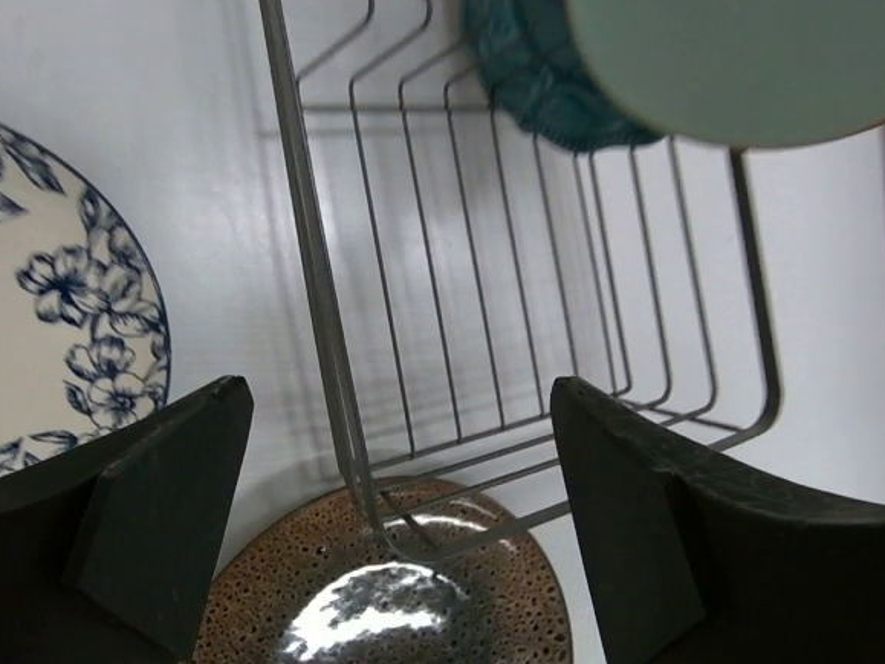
<question>you're the gripper. is the floral plate @ (48, 329) less than 400 mm from your fingertips?</question>
<answer>yes</answer>
<question>How far do the fingertips need to slide left or right to match up with the pale mint plate @ (765, 46)?</question>
<answer>131 mm right</answer>
<question>Please report the left/right offset of the brown plate @ (314, 603) from the gripper.</question>
<answer>50 mm left</answer>
<question>How much more forward travel do the fingers need to be level with the pale mint plate @ (765, 46)?</question>
<answer>about 131 mm</answer>
<question>The brown plate @ (314, 603) is how far from the camera?</question>
<answer>about 306 mm</answer>
